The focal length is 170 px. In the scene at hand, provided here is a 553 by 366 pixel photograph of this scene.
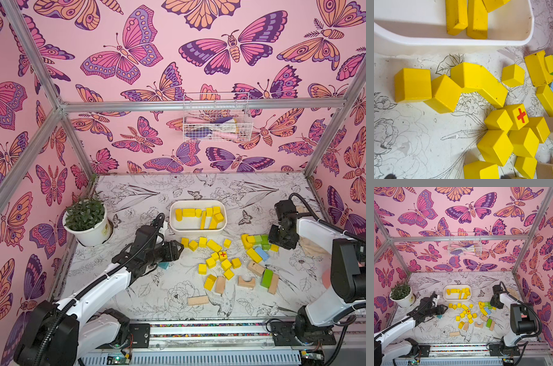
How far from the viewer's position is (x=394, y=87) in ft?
0.605

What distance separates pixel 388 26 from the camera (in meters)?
0.188

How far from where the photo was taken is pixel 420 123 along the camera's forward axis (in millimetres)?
197

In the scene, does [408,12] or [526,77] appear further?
[526,77]

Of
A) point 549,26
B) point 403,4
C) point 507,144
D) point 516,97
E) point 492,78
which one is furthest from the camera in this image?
point 549,26

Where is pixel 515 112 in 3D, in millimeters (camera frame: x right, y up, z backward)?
(73, -31, -258)

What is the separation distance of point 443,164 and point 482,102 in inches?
3.91

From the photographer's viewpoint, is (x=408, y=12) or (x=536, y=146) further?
(x=536, y=146)

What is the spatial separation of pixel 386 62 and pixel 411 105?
5.1 cm

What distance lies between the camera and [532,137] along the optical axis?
0.269 metres

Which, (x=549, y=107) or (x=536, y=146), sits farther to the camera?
(x=549, y=107)

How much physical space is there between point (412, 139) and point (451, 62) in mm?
106

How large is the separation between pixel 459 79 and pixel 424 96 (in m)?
0.058

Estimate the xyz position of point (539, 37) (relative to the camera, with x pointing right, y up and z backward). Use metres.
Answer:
(0.167, 0.109, -0.401)

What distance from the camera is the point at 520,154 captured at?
0.272 metres

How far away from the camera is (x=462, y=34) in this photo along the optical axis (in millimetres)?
252

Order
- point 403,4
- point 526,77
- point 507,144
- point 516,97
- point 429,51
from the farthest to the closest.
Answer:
point 526,77, point 516,97, point 507,144, point 403,4, point 429,51

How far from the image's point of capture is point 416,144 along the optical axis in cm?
19.0

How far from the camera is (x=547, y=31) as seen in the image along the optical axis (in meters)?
0.427

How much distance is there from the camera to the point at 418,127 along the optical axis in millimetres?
194

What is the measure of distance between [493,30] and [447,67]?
113 millimetres

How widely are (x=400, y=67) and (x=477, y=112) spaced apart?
12.1 cm

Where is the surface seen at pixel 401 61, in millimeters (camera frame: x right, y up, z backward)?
(-72, 30, -194)
